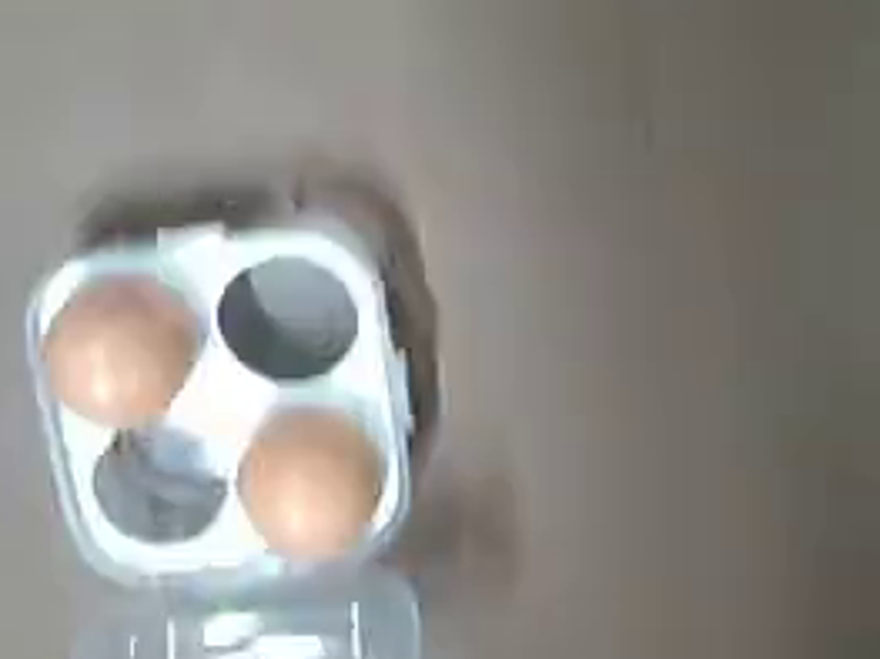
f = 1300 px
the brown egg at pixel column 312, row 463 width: 0.04 m
